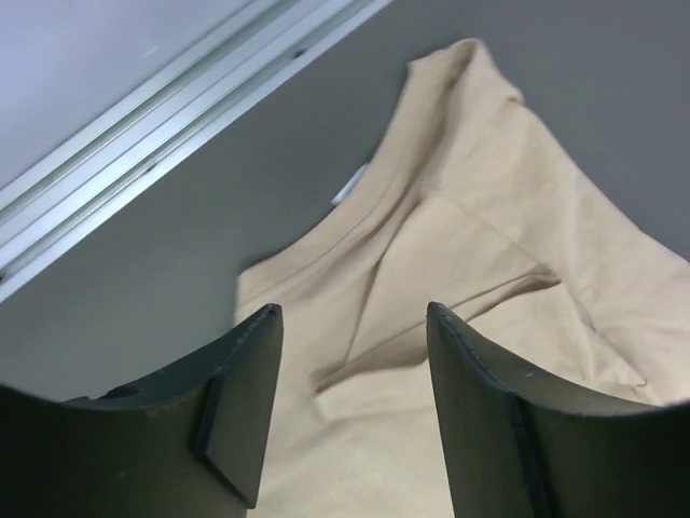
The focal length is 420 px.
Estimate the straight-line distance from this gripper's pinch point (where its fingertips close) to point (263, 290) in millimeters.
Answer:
121

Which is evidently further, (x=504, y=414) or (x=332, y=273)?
(x=332, y=273)

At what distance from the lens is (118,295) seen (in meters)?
0.251

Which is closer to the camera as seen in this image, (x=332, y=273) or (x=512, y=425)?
(x=512, y=425)

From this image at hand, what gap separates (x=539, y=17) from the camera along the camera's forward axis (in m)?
0.275

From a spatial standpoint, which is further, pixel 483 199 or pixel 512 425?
pixel 483 199

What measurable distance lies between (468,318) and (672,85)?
21.8 centimetres

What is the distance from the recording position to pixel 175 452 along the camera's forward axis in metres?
0.064

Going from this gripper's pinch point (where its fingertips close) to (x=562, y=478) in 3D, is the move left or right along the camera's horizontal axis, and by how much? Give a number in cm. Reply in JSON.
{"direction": "right", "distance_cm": 2.7}

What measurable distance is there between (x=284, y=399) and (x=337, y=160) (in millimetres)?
154

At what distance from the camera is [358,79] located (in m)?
0.262

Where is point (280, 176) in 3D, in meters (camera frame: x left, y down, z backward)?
(0.043, -0.051, -0.259)

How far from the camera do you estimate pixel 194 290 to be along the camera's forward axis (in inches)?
10.10

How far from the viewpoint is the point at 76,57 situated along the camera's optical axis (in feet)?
0.748

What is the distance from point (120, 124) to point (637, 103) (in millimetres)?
348

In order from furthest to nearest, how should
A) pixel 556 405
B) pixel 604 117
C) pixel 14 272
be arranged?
pixel 604 117 > pixel 14 272 > pixel 556 405

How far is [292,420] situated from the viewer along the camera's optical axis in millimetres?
267

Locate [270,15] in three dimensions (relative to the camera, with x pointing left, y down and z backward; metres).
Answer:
(0.055, -0.166, -0.284)

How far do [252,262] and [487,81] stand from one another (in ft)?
0.618

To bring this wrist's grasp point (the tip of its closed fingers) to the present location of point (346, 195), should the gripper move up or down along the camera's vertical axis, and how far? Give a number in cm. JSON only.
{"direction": "up", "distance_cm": 5.9}

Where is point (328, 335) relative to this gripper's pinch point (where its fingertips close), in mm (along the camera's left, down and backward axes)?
(15, 28, -116)

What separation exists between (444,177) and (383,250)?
0.202ft

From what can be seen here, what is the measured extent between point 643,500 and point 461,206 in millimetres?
240

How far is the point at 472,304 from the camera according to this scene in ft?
0.899

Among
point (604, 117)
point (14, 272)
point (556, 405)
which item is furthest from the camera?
point (604, 117)

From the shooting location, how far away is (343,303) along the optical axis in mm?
264

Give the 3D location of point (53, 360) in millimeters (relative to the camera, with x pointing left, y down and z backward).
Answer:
(178, 60, -249)
